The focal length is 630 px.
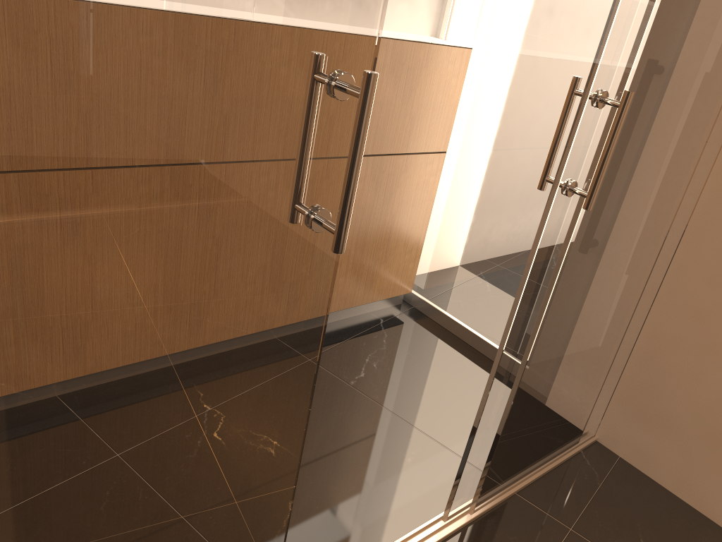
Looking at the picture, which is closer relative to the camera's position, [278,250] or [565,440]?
[278,250]

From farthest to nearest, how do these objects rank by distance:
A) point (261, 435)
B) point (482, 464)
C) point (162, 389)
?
point (482, 464), point (261, 435), point (162, 389)

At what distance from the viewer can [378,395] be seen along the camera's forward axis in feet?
9.23

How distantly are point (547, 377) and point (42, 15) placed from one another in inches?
73.1

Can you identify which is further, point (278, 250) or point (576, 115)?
point (576, 115)

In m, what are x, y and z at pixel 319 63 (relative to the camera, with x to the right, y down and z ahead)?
(-0.07, -0.33, 1.00)

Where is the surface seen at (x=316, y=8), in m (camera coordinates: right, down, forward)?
(-0.07, -0.40, 0.96)

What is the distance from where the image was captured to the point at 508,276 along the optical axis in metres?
3.13

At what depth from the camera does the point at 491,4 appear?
9.72 ft

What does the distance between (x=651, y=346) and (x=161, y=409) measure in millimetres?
2120

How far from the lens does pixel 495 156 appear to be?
3.07m

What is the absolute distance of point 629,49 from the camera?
63.0 inches

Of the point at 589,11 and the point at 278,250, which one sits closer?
the point at 278,250

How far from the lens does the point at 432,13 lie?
2753 millimetres

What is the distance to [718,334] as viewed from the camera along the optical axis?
2361mm

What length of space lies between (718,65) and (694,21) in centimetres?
30

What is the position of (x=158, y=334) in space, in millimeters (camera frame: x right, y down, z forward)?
(-335, 104, 1033)

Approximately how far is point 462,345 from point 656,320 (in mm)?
1068

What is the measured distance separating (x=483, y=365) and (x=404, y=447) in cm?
85

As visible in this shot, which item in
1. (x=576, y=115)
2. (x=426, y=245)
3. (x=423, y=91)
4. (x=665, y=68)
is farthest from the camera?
(x=426, y=245)

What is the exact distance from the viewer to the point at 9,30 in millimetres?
711

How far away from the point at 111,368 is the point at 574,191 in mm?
1262

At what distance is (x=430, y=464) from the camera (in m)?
2.47
